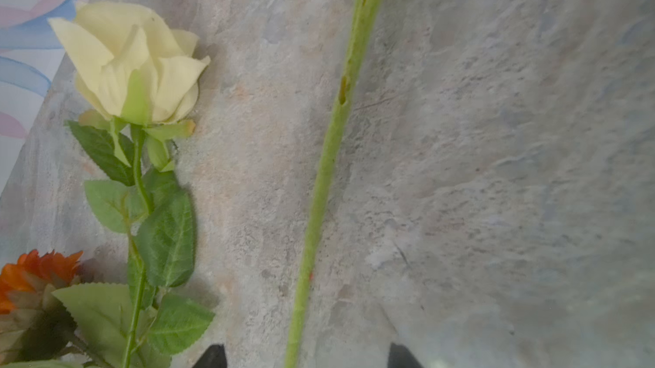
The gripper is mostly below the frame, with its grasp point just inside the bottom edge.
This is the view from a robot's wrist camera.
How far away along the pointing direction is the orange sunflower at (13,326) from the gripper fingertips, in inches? 3.2 in ahead.
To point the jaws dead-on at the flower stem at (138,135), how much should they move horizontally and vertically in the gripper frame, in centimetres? You'd move 10.6 cm left and 3.8 cm up.
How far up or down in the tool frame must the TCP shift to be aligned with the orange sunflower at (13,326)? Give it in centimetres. It's 8.2 cm down in the gripper's frame.
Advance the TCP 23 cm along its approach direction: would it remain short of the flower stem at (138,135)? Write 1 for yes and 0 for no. 0
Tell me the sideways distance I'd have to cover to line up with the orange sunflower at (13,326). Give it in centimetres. Should be 21.1 cm left.
